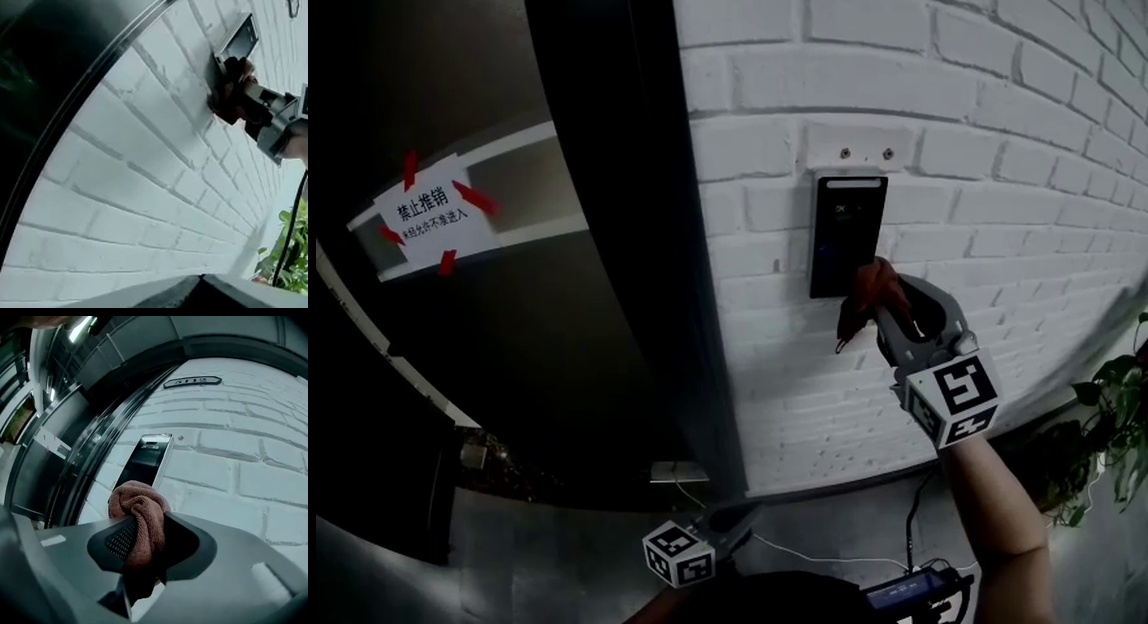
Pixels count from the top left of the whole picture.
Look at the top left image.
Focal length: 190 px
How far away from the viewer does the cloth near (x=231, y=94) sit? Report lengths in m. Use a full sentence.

Relative to the camera, the cloth near (x=231, y=94) sits at a depth of 0.345 m.

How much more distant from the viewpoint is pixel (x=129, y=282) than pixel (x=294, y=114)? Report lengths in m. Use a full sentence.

Depth-wise, pixel (x=129, y=282) exceeds pixel (x=294, y=114) by 0.107 m.

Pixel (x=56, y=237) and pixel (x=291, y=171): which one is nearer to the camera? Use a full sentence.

Measured from the camera, the closer of pixel (x=56, y=237) and pixel (x=291, y=171) is pixel (x=56, y=237).

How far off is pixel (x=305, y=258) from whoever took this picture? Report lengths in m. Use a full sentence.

Looking through the camera, pixel (x=305, y=258) is about 0.963 m away.

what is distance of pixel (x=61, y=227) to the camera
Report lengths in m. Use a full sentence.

The estimated depth of pixel (x=61, y=227) from the camera is 0.244 m.

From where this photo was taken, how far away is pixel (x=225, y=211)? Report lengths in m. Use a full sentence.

The camera is separated from pixel (x=225, y=211) by 0.597 m.

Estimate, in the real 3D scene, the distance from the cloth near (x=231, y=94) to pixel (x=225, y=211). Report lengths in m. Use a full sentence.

The vector from the cloth near (x=231, y=94) to pixel (x=225, y=211) has a length of 0.412 m.

